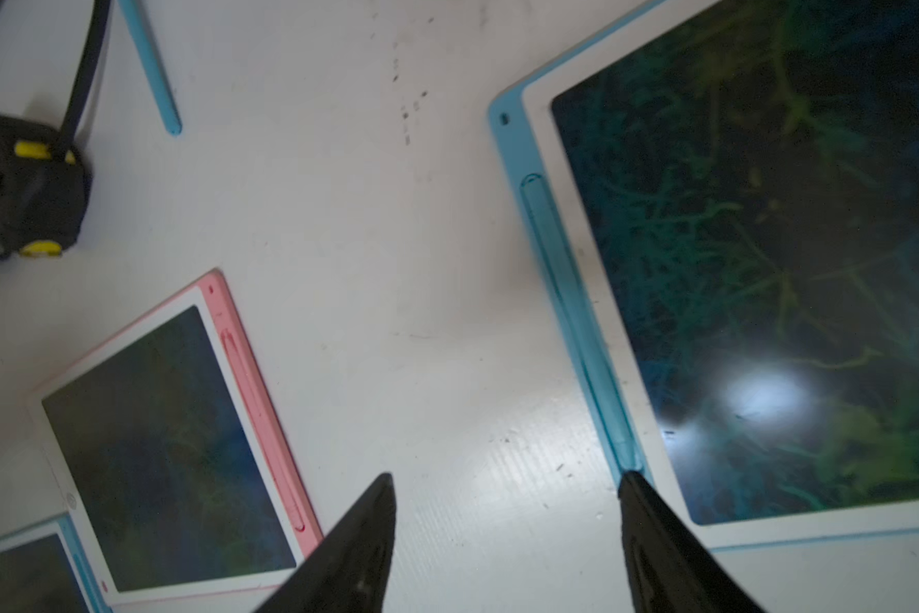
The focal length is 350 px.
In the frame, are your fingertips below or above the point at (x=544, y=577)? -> The fingertips appear above the point at (x=544, y=577) in the frame.
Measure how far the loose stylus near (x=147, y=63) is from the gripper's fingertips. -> Something like 12 inches.
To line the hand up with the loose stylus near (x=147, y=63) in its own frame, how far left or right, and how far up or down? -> Move the gripper 8 inches to the left and 4 inches up.
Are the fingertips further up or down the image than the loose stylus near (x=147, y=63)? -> The fingertips are further down in the image.
